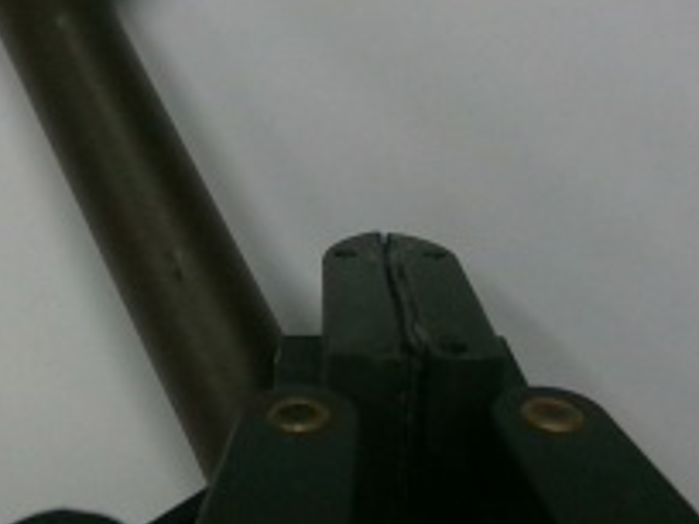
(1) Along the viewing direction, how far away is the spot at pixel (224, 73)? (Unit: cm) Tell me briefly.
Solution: About 13.0 cm from the camera.
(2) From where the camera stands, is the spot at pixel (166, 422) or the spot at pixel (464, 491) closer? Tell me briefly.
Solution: Should be the spot at pixel (464, 491).
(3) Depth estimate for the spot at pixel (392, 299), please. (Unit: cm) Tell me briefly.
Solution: About 8.6 cm from the camera.
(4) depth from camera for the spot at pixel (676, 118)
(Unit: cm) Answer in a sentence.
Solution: I'd estimate 13.8 cm.
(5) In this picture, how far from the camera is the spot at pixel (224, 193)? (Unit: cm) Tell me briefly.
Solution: 12.4 cm or so.
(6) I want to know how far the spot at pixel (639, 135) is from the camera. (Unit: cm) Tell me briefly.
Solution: 13.6 cm.
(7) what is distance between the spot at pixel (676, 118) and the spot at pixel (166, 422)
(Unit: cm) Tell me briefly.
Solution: ~10.4 cm
